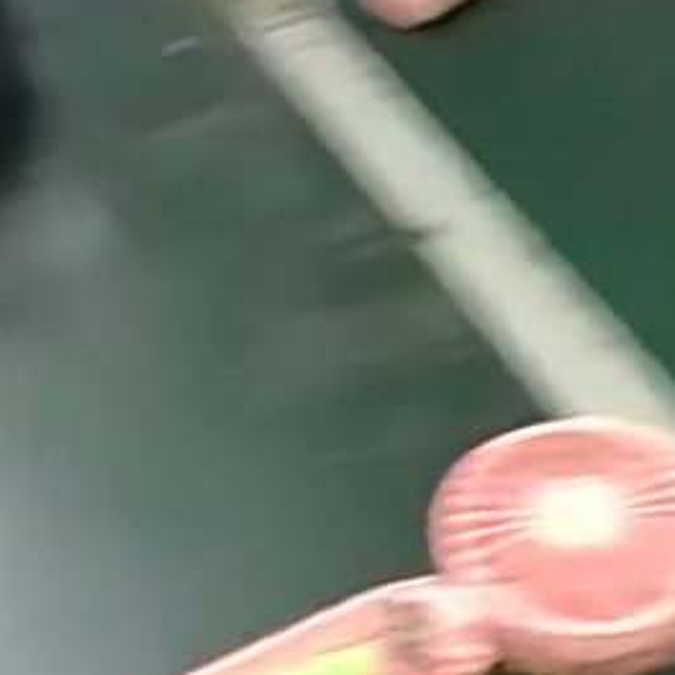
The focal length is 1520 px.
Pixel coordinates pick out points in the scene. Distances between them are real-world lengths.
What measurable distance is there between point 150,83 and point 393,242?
0.625 feet

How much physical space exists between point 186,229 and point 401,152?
115 millimetres

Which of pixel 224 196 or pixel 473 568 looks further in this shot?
pixel 224 196

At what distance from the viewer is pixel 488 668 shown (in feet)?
1.612

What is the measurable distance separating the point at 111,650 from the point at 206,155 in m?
0.265

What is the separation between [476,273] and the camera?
649 millimetres

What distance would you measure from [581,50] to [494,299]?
30.8cm

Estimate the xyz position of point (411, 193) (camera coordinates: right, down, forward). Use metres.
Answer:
(0.035, -0.068, 0.710)

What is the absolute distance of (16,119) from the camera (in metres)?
0.726

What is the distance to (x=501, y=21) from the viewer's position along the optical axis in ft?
2.845

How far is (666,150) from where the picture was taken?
953 millimetres

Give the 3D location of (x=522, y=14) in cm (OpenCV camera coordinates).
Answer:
(10.7, -18.7, 86.9)

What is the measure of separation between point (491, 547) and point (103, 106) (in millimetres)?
365

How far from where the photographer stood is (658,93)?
932 millimetres

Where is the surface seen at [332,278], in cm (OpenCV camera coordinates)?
(-0.2, -2.6, 65.7)

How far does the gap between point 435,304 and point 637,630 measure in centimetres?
20.0

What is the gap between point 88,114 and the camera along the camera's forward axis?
30.11 inches

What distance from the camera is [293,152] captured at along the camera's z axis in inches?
27.62

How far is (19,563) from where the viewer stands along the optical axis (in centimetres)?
56.7
